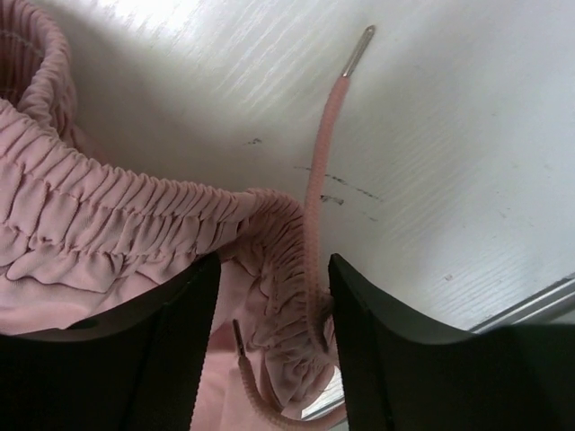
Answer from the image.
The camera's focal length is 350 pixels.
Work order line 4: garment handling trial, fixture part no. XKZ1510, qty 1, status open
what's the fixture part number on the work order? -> XKZ1510
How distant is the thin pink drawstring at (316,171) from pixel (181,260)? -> 64 mm
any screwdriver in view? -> No, no screwdriver
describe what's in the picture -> Two black gripper fingers are at a pink garment with a gathered elastic waistband, and a pink drawstring with a metal tip extends across a scuffed pale surface.
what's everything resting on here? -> A smooth whitish surface with some dark scuff marks.
